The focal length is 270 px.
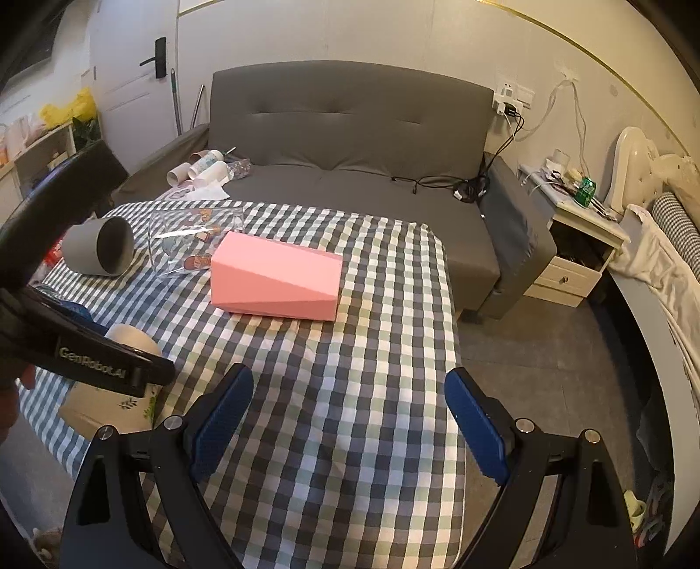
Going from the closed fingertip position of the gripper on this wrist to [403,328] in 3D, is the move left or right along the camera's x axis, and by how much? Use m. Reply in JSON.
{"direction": "right", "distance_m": 0.044}

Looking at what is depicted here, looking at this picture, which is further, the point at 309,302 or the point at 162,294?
the point at 162,294

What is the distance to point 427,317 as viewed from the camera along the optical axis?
0.233 metres

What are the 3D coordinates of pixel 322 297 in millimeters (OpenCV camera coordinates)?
(-19, 2, 189)

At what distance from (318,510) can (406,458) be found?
6.5cm

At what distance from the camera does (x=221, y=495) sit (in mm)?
119

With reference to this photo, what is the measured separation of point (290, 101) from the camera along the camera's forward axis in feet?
2.719

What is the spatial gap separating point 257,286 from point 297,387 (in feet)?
0.250

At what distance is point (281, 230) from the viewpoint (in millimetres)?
302

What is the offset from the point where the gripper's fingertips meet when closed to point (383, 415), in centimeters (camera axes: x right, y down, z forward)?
(2.2, 4.6, 4.2)

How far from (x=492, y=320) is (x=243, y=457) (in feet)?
3.150

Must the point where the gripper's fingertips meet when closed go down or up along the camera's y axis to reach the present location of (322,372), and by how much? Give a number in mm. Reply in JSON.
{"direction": "down", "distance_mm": 20}

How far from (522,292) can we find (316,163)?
86.1 cm

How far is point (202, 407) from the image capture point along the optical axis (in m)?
0.073

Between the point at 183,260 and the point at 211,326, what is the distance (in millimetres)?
69

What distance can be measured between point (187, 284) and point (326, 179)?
0.762 metres

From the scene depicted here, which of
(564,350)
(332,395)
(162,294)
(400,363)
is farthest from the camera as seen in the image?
(564,350)

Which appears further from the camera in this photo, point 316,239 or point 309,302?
point 316,239

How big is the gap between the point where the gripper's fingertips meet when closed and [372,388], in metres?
0.065

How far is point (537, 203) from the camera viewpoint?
80.0cm

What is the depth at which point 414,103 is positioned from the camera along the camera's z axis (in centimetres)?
77.2

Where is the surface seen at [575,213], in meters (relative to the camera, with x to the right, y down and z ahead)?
(0.769, -0.277, 0.654)

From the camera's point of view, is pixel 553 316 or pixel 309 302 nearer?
pixel 309 302

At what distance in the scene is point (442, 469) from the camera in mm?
143

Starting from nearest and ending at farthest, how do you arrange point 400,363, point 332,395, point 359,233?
point 332,395 → point 400,363 → point 359,233

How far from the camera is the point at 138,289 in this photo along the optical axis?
0.227m

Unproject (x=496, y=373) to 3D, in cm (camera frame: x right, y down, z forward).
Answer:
(47.1, 25.3, 75.3)
